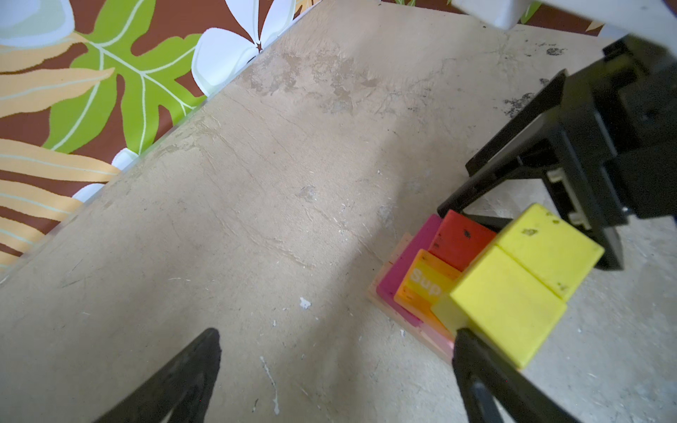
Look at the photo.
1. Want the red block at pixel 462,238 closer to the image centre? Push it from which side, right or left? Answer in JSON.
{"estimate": "right"}
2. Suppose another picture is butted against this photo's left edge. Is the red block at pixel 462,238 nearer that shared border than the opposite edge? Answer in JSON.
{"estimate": "no"}
